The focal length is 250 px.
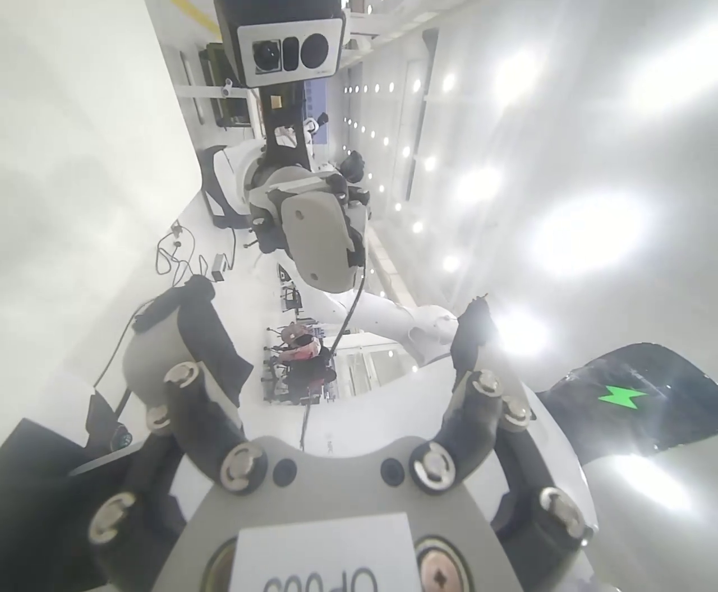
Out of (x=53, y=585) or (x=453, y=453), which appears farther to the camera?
(x=53, y=585)

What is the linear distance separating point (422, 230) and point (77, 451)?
5.525 metres

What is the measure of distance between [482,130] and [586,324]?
3176mm

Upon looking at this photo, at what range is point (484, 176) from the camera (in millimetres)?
3977

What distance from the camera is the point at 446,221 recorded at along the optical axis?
4733mm

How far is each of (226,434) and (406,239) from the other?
6015mm

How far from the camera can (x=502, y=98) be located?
363.2cm

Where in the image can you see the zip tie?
[336,342]

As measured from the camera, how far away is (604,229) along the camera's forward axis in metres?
2.760

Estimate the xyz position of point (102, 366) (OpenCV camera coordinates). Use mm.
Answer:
(-1045, 313, 1079)

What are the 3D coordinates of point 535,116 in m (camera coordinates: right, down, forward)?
(2.491, -2.332, 3.282)

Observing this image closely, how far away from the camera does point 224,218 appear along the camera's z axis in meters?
2.400

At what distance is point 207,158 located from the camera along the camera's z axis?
2069mm

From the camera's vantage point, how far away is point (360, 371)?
17.648 feet

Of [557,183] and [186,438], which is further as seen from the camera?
[557,183]

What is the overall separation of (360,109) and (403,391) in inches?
298.67

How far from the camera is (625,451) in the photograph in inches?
16.26

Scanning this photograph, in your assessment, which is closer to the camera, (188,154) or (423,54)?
(188,154)
